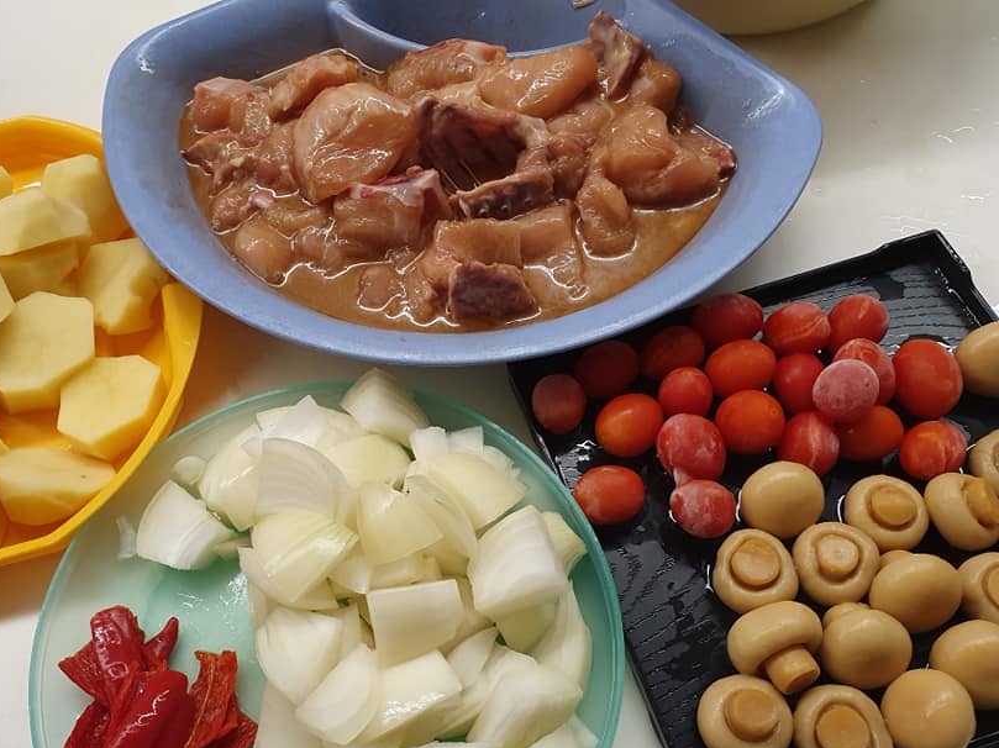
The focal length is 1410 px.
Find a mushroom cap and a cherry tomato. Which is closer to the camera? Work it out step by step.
Mushroom cap: at (842, 736), depth ≈ 39.1 cm
Cherry tomato: at (926, 378), depth ≈ 44.4 cm
Comparison: 39.1 < 44.4
Closer: mushroom cap
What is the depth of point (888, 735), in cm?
39.8
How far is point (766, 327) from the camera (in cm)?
46.8
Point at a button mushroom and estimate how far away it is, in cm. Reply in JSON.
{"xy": [745, 722], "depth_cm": 39.3}
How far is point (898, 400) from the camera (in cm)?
45.5
